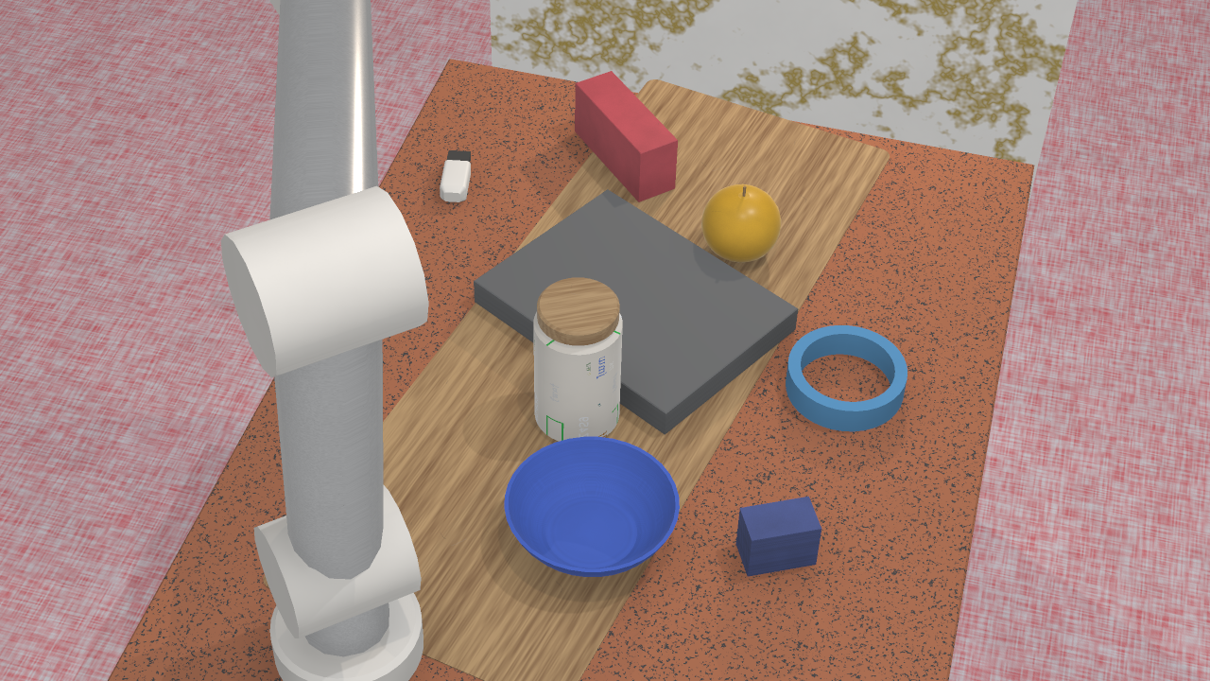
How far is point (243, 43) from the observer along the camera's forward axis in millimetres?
2981

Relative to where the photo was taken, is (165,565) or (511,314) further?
(165,565)

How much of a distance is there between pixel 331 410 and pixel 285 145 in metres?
0.158

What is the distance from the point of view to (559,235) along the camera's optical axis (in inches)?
62.62

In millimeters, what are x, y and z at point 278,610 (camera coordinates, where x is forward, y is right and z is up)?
(1297, -229, -189)

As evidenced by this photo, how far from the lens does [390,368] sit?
1.514 meters

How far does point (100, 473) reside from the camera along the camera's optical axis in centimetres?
234.2

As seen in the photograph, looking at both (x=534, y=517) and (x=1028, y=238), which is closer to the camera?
(x=534, y=517)

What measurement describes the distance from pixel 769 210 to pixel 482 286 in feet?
0.830

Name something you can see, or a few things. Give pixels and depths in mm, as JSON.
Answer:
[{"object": "box", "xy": [662, 302], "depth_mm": 1535}]

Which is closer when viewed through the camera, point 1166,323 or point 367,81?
point 367,81

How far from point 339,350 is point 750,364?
59.1cm

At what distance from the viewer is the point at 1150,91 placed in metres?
2.938

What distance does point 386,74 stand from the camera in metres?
2.932

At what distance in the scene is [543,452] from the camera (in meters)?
1.401

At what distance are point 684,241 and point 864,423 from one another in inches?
9.30

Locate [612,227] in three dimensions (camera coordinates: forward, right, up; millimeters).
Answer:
(1600, 6, 98)

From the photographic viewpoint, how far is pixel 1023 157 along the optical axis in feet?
6.262
